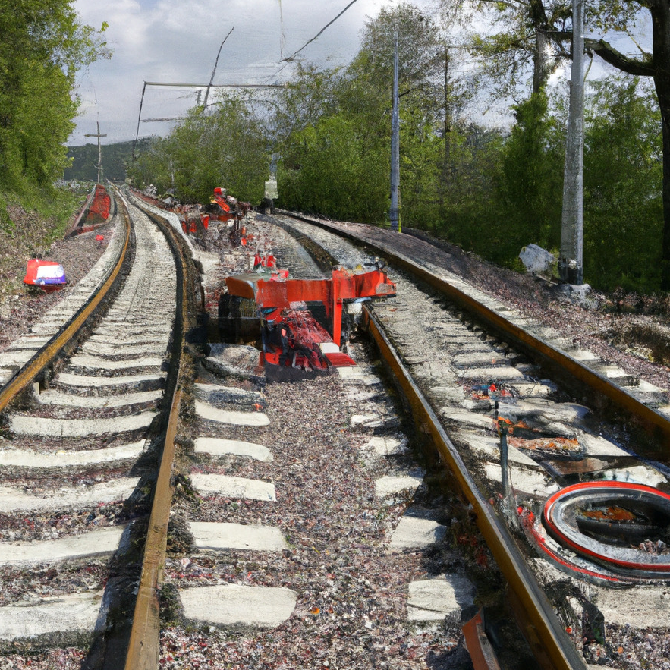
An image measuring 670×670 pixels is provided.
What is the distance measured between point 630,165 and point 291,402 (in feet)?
37.4

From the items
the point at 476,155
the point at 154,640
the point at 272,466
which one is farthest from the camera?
the point at 476,155

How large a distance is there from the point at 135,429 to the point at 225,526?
1551 mm

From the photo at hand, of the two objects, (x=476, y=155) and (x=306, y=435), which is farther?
(x=476, y=155)

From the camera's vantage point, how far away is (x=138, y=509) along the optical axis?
3.45m

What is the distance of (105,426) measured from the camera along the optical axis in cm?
471

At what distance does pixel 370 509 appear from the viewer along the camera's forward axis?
3680 mm

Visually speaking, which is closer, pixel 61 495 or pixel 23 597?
pixel 23 597

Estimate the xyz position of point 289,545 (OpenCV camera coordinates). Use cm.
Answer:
(-23, 104, 327)

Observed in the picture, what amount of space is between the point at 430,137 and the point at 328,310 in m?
22.3

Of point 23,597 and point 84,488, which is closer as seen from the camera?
point 23,597

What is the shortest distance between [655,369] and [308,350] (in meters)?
3.32

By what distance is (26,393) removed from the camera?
16.7 ft

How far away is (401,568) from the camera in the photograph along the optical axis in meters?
3.09

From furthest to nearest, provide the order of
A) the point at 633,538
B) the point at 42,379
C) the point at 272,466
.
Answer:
1. the point at 42,379
2. the point at 272,466
3. the point at 633,538

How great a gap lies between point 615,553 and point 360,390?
2.81m

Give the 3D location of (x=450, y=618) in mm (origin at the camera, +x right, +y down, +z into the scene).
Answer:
(469, 1150, 2658)

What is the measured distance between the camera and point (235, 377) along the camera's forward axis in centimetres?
574

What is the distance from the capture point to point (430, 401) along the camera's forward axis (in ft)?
16.1

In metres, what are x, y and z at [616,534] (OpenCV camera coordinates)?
(1.49, 1.06, 3.44)

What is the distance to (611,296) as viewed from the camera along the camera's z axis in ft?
36.5

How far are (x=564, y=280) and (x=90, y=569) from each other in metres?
8.47

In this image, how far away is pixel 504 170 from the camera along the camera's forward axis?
15.8m
